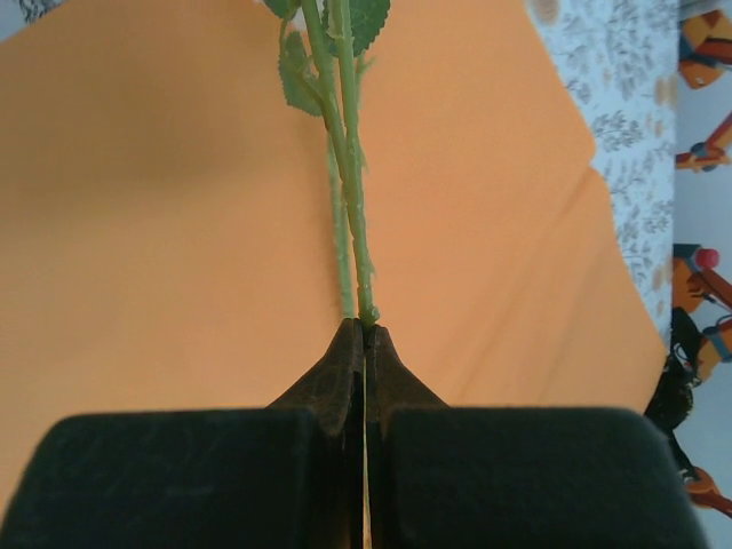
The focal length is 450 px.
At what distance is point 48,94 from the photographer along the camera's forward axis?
15.0 centimetres

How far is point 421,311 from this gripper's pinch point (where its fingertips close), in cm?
12.4

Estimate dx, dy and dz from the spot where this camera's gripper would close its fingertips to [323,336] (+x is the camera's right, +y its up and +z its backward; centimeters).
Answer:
(-2.1, -1.2, -7.8)

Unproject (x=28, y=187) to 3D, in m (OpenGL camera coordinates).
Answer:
(-0.112, 0.030, -0.149)

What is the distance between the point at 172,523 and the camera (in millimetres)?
29

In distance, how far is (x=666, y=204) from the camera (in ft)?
1.628

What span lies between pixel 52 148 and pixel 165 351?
8.4 cm

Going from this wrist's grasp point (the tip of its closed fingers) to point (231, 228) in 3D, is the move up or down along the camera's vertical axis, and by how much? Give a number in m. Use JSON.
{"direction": "up", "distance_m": 0.039}

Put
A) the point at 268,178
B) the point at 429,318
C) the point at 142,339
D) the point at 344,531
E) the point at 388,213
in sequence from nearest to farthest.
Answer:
the point at 344,531
the point at 142,339
the point at 268,178
the point at 388,213
the point at 429,318

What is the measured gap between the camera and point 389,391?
0.087m

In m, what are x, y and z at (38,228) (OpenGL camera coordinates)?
(-0.111, 0.016, -0.152)

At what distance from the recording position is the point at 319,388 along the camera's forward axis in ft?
0.294

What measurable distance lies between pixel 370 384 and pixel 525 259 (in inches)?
10.59

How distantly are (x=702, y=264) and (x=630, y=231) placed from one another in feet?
0.667

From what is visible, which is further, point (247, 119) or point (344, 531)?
point (247, 119)

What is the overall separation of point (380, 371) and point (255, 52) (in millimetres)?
158

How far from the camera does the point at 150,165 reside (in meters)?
0.171

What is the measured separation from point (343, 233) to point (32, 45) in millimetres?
140

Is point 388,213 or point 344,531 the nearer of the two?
point 344,531

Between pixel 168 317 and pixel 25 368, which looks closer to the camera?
pixel 25 368

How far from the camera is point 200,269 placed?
0.187 meters

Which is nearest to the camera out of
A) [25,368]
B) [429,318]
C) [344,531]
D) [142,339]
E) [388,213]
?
[344,531]

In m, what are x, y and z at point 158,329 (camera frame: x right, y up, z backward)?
(-0.082, -0.022, -0.179)

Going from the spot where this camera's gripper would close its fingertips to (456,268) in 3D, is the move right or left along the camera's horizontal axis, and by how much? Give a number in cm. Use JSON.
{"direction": "right", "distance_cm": 5.9}

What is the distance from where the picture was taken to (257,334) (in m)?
0.205

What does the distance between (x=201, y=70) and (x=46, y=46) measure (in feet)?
0.169

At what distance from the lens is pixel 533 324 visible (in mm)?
347
